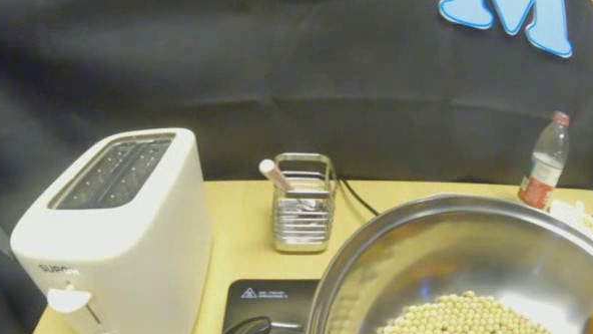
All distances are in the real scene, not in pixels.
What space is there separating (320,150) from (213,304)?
0.332 m

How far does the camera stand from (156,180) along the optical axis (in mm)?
248

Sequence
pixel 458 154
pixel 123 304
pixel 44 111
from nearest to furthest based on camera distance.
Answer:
pixel 123 304 → pixel 44 111 → pixel 458 154

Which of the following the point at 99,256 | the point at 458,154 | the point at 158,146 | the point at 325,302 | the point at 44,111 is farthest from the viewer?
the point at 458,154

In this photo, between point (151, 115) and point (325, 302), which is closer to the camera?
point (325, 302)

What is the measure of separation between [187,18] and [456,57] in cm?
42.9

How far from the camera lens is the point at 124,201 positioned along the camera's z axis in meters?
0.219

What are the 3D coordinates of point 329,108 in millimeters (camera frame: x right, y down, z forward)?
(53, -107, 504)

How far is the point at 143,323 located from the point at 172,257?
7.0cm

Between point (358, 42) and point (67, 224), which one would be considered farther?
point (358, 42)

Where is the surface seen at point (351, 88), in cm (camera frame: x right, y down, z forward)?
(8.7, -14.2, 49.0)

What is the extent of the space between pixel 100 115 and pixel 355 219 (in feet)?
1.470

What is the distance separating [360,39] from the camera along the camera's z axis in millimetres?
451

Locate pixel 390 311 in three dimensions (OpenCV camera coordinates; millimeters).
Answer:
(73, 118, 208)

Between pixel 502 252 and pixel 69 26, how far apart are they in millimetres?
637

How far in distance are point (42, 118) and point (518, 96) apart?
0.871 m

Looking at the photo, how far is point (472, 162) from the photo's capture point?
0.573m

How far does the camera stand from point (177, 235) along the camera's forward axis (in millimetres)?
258

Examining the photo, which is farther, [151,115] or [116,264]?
[151,115]

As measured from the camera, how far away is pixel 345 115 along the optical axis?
0.512 meters

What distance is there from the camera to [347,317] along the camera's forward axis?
0.178 meters

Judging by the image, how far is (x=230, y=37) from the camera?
0.428m

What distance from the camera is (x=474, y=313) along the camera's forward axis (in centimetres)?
20.9
